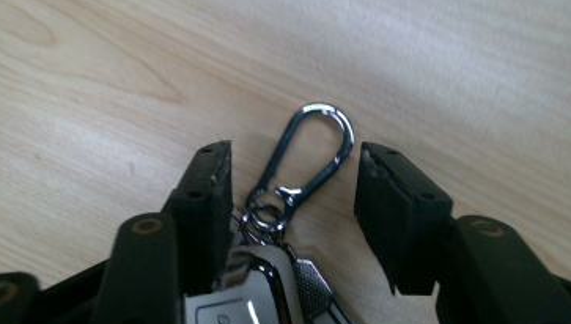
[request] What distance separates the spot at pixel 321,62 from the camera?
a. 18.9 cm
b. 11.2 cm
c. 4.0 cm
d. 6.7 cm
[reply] b
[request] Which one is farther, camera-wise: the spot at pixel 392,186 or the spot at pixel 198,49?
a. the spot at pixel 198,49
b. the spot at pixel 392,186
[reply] a
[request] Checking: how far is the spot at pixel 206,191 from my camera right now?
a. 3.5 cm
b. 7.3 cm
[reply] b
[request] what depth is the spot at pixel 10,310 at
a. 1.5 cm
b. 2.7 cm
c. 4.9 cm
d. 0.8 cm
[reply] c
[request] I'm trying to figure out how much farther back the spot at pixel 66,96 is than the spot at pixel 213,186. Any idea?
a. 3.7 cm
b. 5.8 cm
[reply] a
